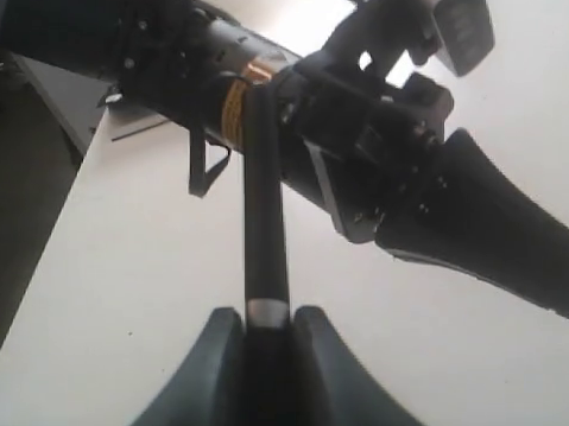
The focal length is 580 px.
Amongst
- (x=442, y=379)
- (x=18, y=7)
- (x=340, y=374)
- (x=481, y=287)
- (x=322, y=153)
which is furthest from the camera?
(x=481, y=287)

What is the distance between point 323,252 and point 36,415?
10.86 inches

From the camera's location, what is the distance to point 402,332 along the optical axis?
44.9 centimetres

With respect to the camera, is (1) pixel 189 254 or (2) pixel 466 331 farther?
(1) pixel 189 254

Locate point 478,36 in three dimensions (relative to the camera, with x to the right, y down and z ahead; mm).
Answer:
(83, -77, 257)

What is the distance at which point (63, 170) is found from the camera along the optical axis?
2.46m

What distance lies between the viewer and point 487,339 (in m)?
0.43

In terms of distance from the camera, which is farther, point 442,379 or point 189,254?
point 189,254

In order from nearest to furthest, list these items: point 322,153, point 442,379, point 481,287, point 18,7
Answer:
point 322,153 < point 18,7 < point 442,379 < point 481,287

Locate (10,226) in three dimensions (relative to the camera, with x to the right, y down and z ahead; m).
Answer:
(-1.068, 0.051, 2.244)

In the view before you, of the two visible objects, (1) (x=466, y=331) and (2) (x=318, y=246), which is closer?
(1) (x=466, y=331)

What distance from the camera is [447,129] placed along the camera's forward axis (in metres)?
0.63

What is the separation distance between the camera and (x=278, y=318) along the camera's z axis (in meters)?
0.11

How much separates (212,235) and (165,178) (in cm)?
13.9

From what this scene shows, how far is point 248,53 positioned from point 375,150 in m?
0.09

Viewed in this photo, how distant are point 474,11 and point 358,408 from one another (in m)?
0.21

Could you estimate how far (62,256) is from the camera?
2.058ft

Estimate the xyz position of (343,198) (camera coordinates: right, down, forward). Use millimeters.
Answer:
(26, -6, 259)

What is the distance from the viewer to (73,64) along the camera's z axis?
0.30 m

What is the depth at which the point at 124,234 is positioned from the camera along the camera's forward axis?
0.63 m

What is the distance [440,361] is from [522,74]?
1.286 feet

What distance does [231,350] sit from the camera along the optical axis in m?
0.10

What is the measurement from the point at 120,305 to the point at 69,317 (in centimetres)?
5.2
